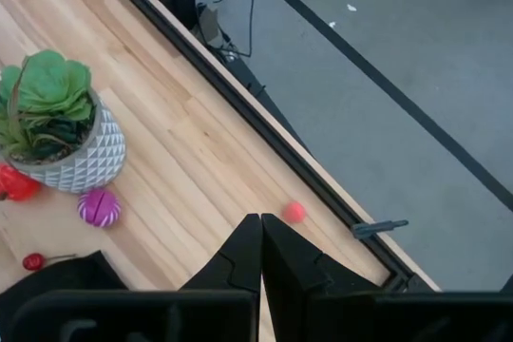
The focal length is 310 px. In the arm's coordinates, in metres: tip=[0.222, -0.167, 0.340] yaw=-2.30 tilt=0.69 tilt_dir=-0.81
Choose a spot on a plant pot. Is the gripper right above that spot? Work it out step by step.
Plant pot: at (89, 167)
Where the gripper would land: (224, 267)
Offset right in the image ≈ -0.172 m
Offset up in the image ≈ 0.113 m
Image right, in the arm's axes = (cos(yaw), sin(yaw)) = (cos(-2.30), sin(-2.30)) = (-0.666, -0.746)
Image up, in the arm's axes = (-sin(yaw), cos(yaw)) = (0.746, -0.666)
Move = offset right * image right + offset up * image up = -0.172 * (-0.666, -0.746) + 0.113 * (0.746, -0.666) = (0.199, 0.053) m
New position = tip + move = (0.222, -0.167) + (0.199, 0.053) = (0.421, -0.114) m
Length of the move = sqrt(0.199^2 + 0.053^2) = 0.206 m
Lined up (within 0.02 m)? 0.206 >= 0.02, so no
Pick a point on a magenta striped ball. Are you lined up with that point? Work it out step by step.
Magenta striped ball: at (98, 202)
Where the gripper would land: (224, 267)
Offset right in the image ≈ -0.171 m
Offset up in the image ≈ 0.079 m
Image right, in the arm's axes = (cos(yaw), sin(yaw)) = (cos(-2.30), sin(-2.30)) = (-0.666, -0.746)
Image up, in the arm's axes = (-sin(yaw), cos(yaw)) = (0.746, -0.666)
Move = offset right * image right + offset up * image up = -0.171 * (-0.666, -0.746) + 0.079 * (0.746, -0.666) = (0.173, 0.075) m
New position = tip + move = (0.222, -0.167) + (0.173, 0.075) = (0.395, -0.092) m
Length of the move = sqrt(0.173^2 + 0.075^2) = 0.189 m
Lined up (within 0.02 m)? 0.189 >= 0.02, so no
